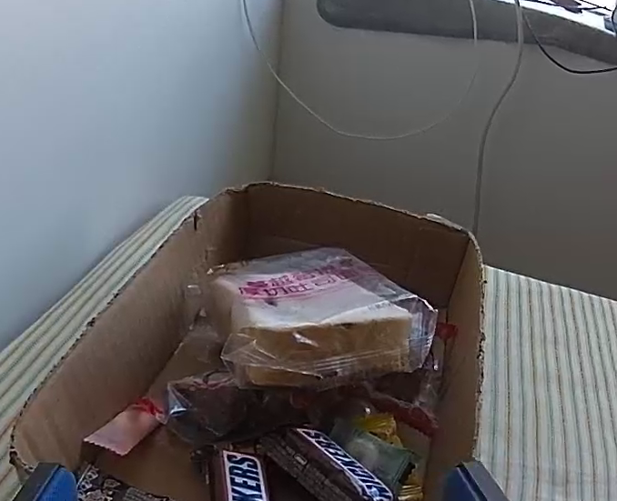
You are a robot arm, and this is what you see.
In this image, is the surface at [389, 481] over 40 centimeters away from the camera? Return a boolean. False
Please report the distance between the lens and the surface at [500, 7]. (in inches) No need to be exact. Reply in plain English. The surface at [500, 7] appears at a camera distance of 25 inches.
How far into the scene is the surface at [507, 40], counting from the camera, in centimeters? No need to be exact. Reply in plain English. The z-distance from the camera to the surface at [507, 40] is 65 centimeters.
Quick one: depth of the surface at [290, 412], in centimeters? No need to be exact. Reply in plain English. Measured from the camera, the surface at [290, 412] is 25 centimeters away.
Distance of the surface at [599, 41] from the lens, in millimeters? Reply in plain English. The surface at [599, 41] is at a depth of 617 millimeters.
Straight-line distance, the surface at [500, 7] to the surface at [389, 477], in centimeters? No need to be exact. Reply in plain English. From the surface at [500, 7] to the surface at [389, 477] it is 61 centimeters.
